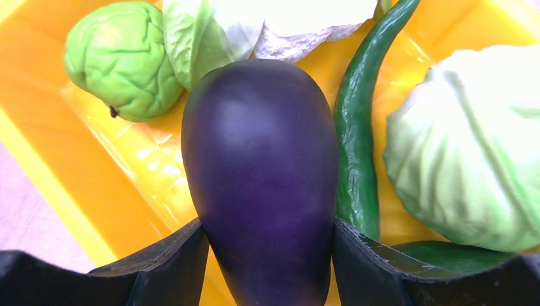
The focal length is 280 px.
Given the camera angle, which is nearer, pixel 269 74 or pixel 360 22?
pixel 269 74

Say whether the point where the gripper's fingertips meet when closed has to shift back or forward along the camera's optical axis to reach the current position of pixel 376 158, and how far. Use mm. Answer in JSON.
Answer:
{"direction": "forward", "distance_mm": 43}

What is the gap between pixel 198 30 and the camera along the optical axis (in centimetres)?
13.1

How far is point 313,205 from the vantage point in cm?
10.6

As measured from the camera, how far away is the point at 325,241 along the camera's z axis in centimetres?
11.8

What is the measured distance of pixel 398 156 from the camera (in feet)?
0.463

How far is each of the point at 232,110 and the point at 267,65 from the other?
0.025 meters

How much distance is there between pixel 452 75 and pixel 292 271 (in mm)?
105

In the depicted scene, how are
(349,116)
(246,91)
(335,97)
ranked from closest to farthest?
(246,91) < (349,116) < (335,97)

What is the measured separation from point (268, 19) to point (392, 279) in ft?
0.385

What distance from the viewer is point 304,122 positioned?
0.336ft

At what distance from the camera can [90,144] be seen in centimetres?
19.3

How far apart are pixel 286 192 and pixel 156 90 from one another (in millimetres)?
106

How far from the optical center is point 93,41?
0.143m

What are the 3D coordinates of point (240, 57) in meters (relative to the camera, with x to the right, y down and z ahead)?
(-0.018, -0.051, 0.142)

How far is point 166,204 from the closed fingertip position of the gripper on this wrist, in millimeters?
92

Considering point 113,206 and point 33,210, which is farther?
point 33,210

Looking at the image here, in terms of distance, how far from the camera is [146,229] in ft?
0.576

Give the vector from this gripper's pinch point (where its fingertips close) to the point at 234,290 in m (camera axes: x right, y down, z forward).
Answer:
(-0.016, 0.024, -0.023)

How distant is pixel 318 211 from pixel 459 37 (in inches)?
5.62

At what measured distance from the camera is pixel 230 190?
0.330ft

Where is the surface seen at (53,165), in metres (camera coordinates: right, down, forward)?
(-0.121, 0.005, 0.150)

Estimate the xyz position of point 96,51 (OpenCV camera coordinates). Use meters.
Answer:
(-0.094, -0.055, 0.144)

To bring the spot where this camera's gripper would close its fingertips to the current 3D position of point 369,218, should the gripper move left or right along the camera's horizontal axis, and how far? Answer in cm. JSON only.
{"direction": "right", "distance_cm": 5.6}

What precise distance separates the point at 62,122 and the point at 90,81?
0.191ft

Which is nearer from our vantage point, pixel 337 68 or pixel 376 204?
pixel 376 204

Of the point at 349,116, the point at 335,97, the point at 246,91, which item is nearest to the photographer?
the point at 246,91
